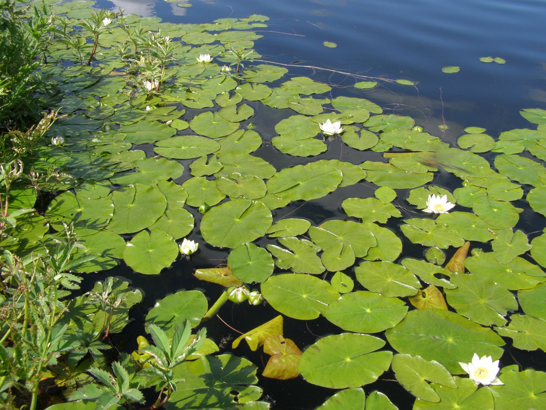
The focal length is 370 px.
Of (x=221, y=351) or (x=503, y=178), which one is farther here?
(x=503, y=178)

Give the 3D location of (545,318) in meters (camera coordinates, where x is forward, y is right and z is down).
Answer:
(2.08, 1.52, 0.64)

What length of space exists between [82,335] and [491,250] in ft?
8.36

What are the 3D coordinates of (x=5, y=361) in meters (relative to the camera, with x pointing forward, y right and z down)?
(1.37, -0.99, 0.58)

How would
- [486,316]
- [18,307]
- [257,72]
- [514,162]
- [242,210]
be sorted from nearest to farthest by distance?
[18,307], [486,316], [242,210], [514,162], [257,72]

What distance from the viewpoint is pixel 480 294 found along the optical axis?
87.5 inches

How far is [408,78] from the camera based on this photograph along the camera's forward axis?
4742mm

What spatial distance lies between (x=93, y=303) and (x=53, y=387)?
16.3 inches

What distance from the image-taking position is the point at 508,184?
303 centimetres

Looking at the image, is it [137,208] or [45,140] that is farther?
[45,140]

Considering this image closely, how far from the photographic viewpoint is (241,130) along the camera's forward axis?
11.9 ft

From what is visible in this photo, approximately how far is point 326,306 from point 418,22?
5885 millimetres

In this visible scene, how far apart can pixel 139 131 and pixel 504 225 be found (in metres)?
3.24

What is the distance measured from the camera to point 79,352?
1.74m

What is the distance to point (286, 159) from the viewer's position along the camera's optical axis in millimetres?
3322

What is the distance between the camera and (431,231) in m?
2.64

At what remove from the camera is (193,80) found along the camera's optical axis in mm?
4602

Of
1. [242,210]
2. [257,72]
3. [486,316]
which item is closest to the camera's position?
[486,316]

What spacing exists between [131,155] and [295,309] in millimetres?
2087

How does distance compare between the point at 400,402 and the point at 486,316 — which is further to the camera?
the point at 486,316

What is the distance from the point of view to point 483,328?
2047mm

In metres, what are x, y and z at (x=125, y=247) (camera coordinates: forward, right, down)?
(2.46, -0.98, 0.28)

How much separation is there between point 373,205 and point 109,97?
3142 mm
